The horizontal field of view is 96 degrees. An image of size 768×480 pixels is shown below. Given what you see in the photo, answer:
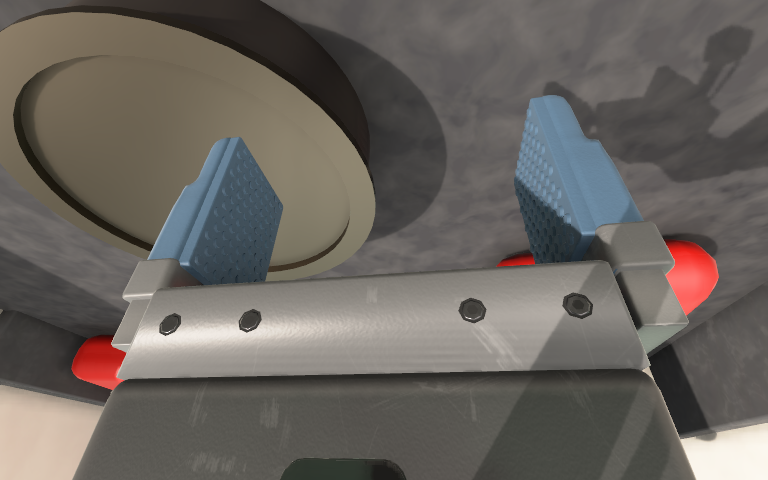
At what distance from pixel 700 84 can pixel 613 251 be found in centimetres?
43.1

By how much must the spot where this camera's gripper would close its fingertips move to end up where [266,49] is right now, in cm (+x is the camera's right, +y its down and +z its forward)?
(-9.3, -12.1, 14.6)

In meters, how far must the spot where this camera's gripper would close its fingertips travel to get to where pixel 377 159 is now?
0.329

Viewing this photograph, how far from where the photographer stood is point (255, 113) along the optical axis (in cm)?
29.1

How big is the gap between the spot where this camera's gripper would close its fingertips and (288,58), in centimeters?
21.4

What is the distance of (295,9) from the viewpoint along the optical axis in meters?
0.307

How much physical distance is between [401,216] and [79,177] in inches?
15.36

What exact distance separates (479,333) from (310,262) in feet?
1.408

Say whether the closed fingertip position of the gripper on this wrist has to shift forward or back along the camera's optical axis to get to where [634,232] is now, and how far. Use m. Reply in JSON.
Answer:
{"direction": "back", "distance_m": 0.056}

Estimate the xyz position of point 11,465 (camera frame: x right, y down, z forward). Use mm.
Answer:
(-956, 578, 890)

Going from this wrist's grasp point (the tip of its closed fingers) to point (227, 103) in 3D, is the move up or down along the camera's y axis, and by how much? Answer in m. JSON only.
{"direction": "up", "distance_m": 0.083}

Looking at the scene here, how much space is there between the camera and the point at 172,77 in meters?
0.266

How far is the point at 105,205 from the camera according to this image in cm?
39.5

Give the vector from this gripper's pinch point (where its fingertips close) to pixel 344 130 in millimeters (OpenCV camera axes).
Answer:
(-34, -64, 168)

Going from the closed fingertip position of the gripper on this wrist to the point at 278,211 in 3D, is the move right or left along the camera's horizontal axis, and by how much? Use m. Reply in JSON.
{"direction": "left", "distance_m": 0.045}

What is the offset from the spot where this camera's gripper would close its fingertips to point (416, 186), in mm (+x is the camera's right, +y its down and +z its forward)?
(45, -46, 360)

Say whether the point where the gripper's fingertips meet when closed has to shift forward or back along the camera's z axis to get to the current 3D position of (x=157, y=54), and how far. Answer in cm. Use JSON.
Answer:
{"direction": "forward", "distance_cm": 11.4}

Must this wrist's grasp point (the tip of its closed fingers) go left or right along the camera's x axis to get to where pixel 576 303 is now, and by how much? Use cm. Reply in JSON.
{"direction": "right", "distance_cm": 3.3}

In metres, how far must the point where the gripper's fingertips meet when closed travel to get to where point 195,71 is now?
0.219

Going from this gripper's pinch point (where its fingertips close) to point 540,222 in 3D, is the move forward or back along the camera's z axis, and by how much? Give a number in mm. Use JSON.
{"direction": "back", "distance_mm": 24}
